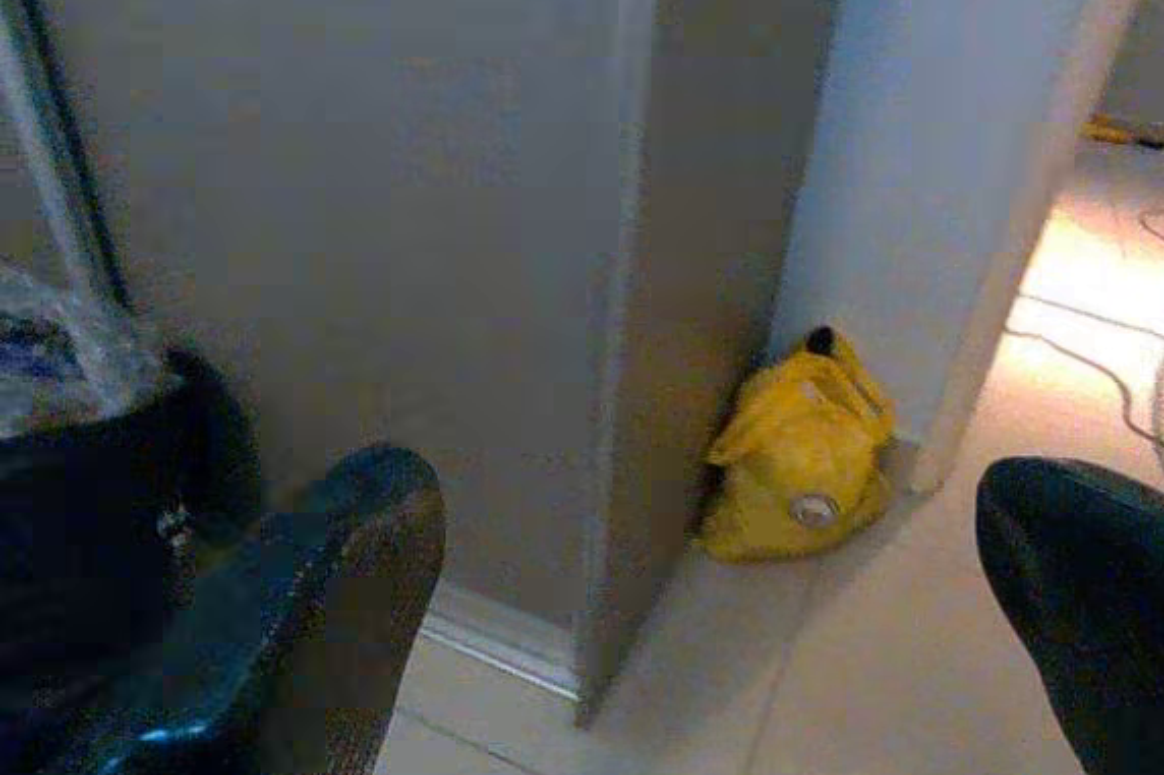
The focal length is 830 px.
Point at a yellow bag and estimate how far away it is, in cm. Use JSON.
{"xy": [798, 450], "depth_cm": 100.4}
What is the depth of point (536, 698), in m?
0.910
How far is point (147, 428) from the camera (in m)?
0.812
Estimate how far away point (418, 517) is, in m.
0.091
